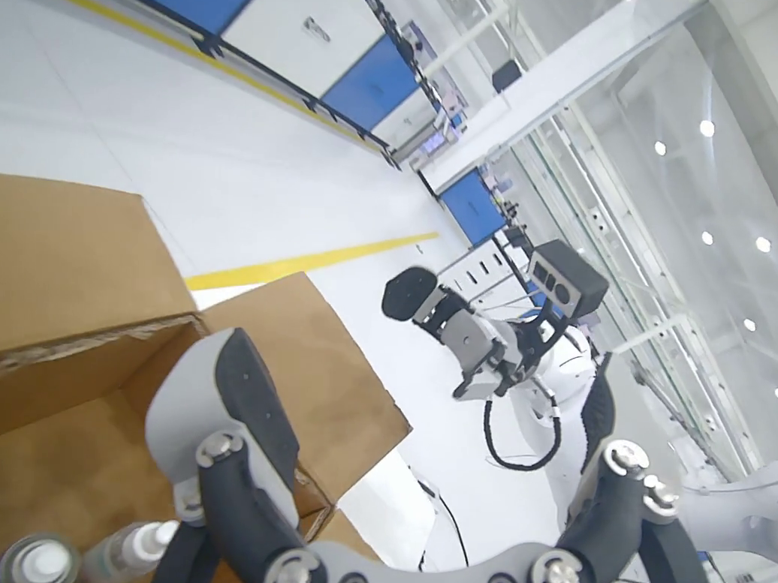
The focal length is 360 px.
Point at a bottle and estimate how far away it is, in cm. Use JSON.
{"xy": [128, 554], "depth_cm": 23.7}
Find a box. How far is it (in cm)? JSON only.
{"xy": [68, 306], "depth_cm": 23.5}
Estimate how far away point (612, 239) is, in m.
5.79
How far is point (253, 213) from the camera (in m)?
1.82
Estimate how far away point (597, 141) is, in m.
5.45
